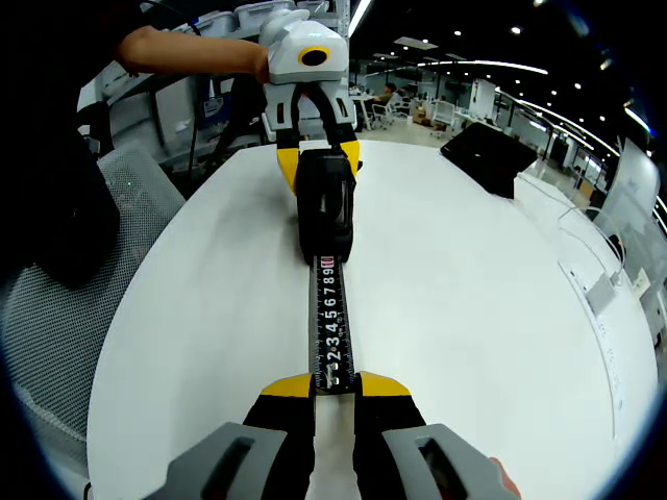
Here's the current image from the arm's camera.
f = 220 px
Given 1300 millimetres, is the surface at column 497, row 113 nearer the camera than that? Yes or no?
No
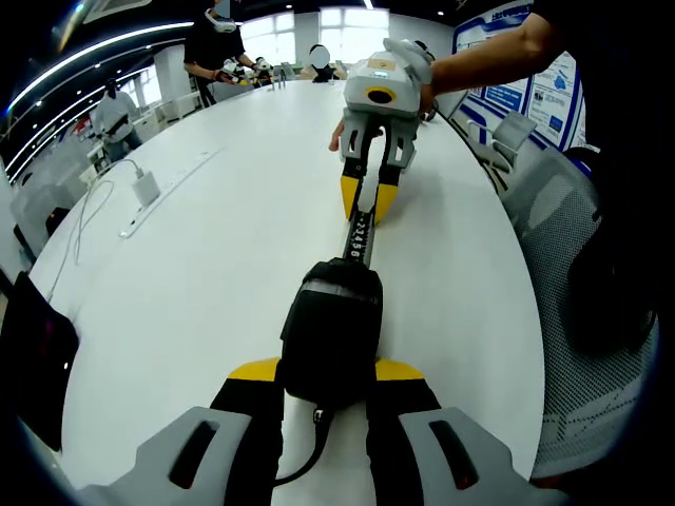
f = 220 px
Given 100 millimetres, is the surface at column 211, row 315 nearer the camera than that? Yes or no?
No
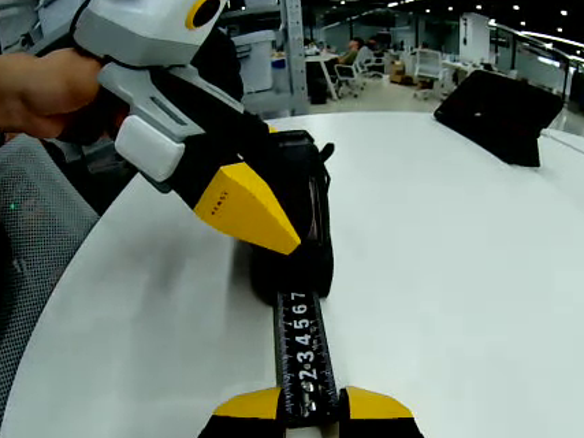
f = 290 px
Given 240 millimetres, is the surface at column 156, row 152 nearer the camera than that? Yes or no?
Yes
